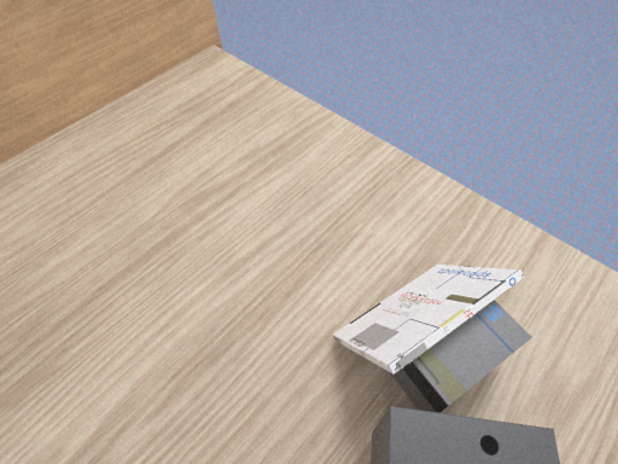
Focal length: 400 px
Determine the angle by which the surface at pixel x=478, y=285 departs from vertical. about 37°
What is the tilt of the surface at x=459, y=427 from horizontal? about 0°
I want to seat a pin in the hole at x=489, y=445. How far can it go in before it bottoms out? about 1.1 centimetres
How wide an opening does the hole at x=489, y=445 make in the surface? about 0.8 centimetres
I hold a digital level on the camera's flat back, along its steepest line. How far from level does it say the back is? about 34°
